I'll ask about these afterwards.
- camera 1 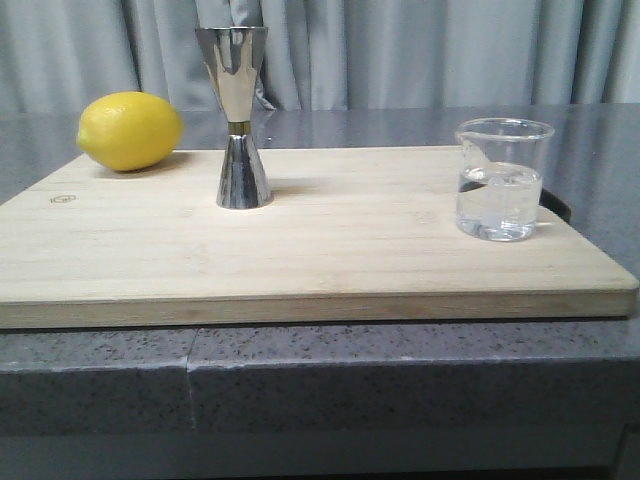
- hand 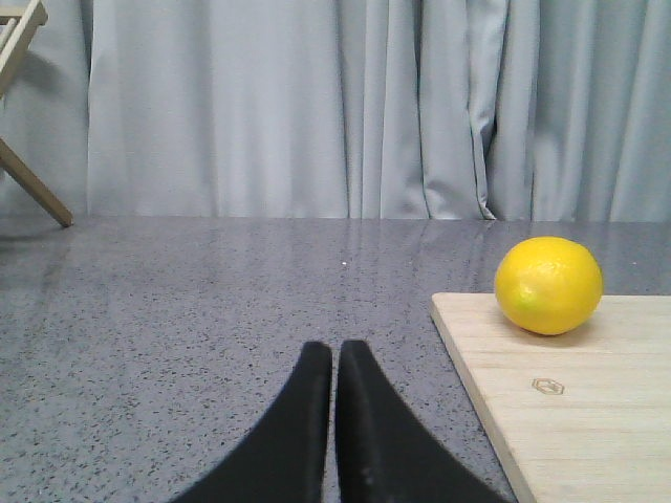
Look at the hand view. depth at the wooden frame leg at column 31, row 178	589 mm
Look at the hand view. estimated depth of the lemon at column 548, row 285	330 mm
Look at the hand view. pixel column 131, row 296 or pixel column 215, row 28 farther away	pixel column 215, row 28
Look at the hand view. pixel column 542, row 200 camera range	760 mm
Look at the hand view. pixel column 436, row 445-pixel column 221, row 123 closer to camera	pixel column 436, row 445
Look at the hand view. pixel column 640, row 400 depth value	285 mm
